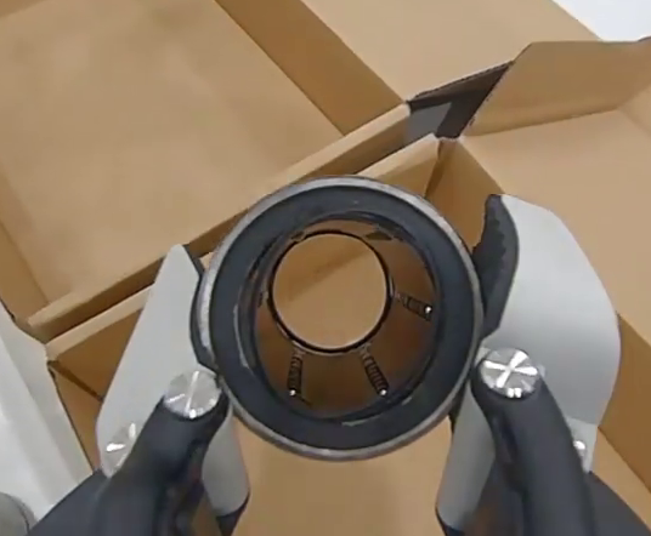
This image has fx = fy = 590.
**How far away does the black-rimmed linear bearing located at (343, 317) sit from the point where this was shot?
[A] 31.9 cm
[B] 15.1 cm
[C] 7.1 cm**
[A] 31.9 cm

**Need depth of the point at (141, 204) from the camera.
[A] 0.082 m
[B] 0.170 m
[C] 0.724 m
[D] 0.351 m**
[D] 0.351 m

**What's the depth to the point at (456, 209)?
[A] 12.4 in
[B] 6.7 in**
[A] 12.4 in

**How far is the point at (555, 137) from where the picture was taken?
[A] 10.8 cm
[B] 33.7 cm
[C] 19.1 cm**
[B] 33.7 cm

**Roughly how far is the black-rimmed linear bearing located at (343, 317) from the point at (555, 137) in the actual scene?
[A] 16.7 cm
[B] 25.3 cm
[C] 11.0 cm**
[A] 16.7 cm

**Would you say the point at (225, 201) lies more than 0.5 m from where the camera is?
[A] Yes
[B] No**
[B] No

